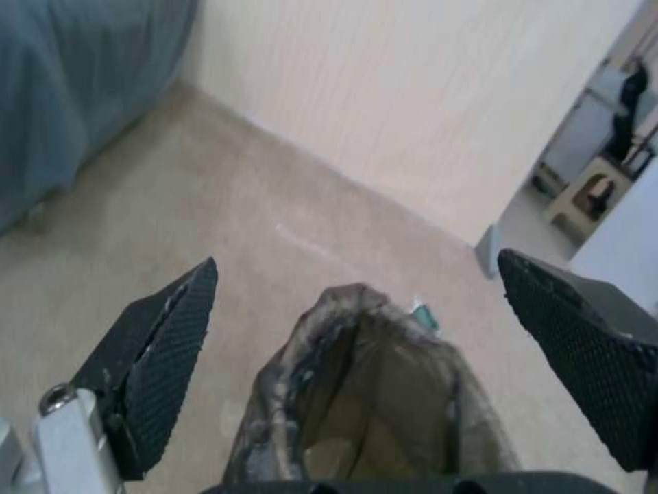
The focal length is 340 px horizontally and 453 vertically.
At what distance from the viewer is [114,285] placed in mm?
645

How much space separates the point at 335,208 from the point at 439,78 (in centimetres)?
49.8

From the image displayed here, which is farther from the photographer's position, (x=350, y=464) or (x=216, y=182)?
(x=216, y=182)

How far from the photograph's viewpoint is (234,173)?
1104 mm

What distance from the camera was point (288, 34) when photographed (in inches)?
44.99

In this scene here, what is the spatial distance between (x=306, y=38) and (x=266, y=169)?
1.187 ft

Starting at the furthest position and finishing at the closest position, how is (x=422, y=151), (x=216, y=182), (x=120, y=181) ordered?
(x=422, y=151), (x=216, y=182), (x=120, y=181)

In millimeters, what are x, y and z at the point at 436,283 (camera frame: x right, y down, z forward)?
(365, 80, 1152)

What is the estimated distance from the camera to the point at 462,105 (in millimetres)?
1218

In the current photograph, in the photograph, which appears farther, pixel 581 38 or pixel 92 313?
pixel 581 38

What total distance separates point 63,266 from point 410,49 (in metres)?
1.078

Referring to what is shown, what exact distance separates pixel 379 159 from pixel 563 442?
0.879m

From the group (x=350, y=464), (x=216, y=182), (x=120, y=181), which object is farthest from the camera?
(x=216, y=182)

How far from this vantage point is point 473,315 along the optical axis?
1097 mm

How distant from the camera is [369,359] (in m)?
0.464

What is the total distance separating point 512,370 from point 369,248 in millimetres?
502

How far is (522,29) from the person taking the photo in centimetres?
110.7

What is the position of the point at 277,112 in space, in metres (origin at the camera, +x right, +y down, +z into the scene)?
(-0.191, -0.384, 1.252)

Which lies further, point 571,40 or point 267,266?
point 571,40

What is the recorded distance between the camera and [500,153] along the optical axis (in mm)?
1282

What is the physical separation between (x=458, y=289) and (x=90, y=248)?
3.508 feet

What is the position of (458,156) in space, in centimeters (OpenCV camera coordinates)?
(49.8, -27.3, 130.2)

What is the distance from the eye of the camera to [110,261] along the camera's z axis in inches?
26.78
